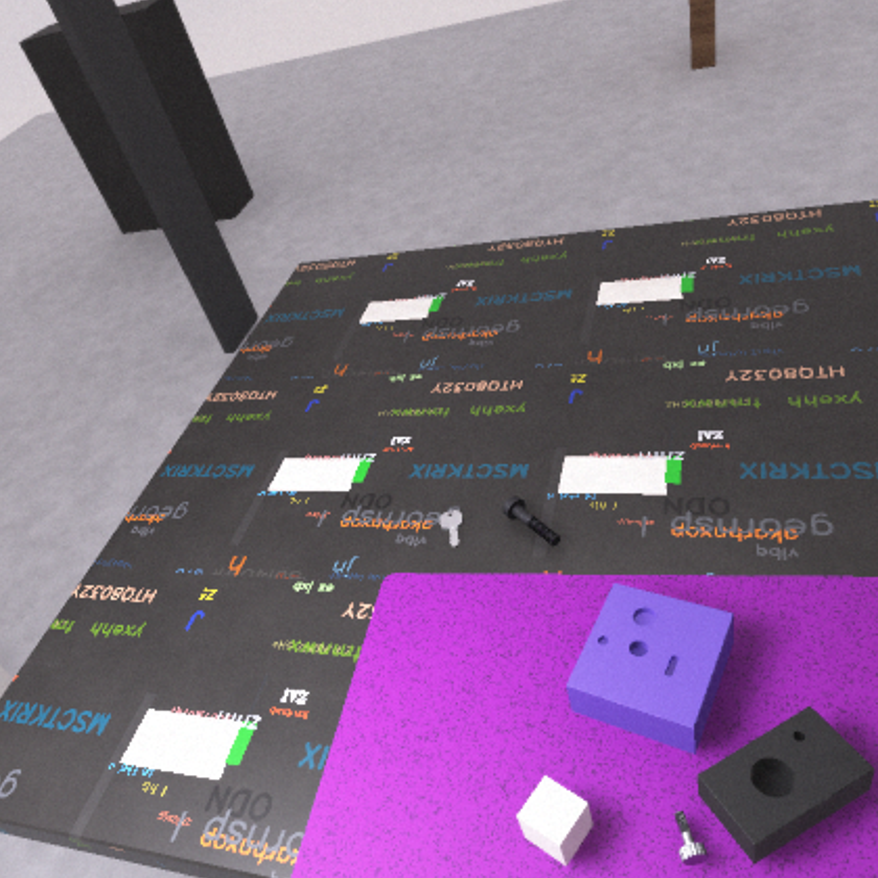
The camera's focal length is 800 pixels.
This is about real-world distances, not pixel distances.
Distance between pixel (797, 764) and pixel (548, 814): 13.9 centimeters
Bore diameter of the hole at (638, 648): 1.2 centimeters
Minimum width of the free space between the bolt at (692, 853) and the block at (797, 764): 1.5 centimeters
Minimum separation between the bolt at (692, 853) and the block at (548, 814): 4.6 centimeters
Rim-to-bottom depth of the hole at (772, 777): 1.4 centimeters
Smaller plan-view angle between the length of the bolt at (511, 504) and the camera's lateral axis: 55 deg
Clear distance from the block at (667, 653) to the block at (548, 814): 5.8 centimeters
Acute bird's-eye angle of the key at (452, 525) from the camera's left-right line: 86 deg
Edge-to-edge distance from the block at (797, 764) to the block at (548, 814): 6.3 centimeters
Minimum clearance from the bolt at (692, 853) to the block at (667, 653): 4.0 centimeters
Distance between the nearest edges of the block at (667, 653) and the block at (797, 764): 2.0 centimeters
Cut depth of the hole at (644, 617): 0.6 centimeters
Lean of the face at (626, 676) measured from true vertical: 90 deg
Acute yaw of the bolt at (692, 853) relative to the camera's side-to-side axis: 83 deg
